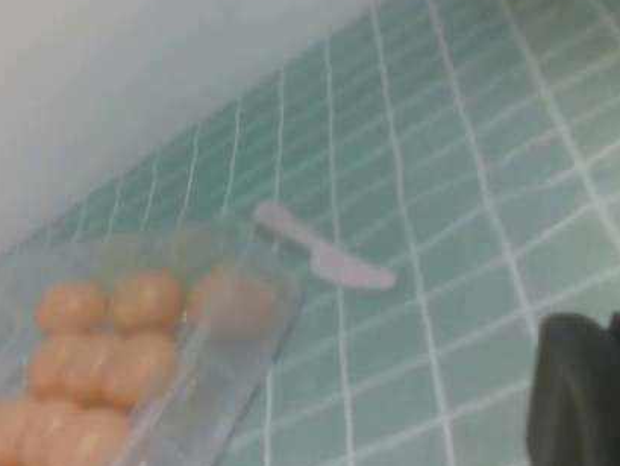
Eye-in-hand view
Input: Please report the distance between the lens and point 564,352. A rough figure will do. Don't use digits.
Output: Four inches.
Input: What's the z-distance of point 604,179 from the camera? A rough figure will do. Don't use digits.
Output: Seventeen inches.
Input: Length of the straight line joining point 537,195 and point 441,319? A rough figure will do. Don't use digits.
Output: Three inches.
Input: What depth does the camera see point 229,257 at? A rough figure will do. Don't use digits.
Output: Nineteen inches.
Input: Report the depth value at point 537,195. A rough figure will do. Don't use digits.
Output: Eighteen inches.
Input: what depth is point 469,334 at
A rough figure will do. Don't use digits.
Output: Sixteen inches.
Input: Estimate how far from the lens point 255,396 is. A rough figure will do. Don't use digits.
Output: Nineteen inches.
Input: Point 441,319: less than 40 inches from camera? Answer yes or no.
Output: Yes.
